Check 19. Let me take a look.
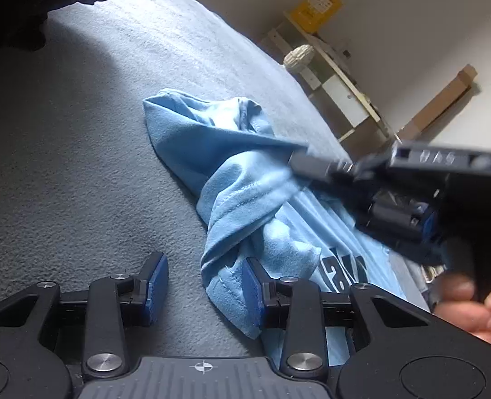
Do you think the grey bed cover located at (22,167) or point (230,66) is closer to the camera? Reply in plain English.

That would be the grey bed cover located at (22,167).

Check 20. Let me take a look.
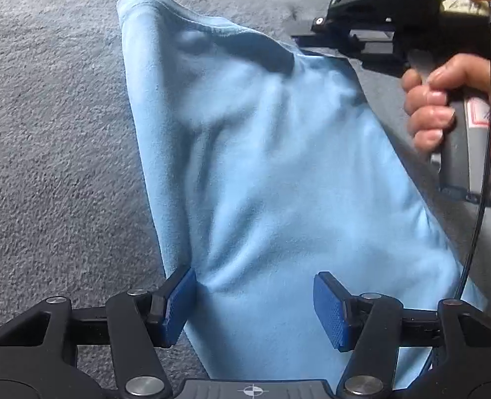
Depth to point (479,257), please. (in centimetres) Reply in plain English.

Depth: 31.6 cm.

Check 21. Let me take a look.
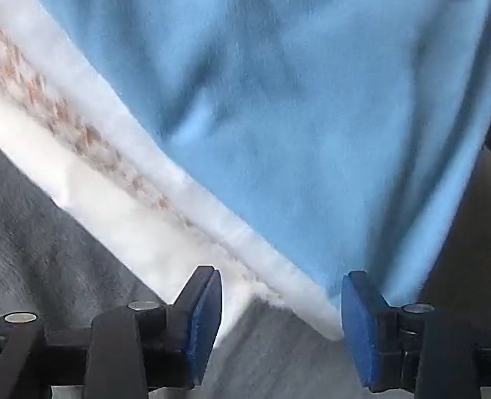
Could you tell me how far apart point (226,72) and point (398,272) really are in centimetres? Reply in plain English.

Roughly 8.4 cm.

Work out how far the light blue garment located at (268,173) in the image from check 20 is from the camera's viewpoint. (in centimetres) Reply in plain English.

The depth is 20.5 cm.

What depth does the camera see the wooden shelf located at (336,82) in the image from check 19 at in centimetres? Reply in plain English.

Maybe 151.7 cm.

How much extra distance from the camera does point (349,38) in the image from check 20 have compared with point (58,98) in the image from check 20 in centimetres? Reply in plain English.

Looks like 8.4 cm.

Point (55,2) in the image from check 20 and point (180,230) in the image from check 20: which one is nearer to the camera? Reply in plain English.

point (180,230) in the image from check 20

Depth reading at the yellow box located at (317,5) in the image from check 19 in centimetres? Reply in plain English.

I'd estimate 152.9 cm.

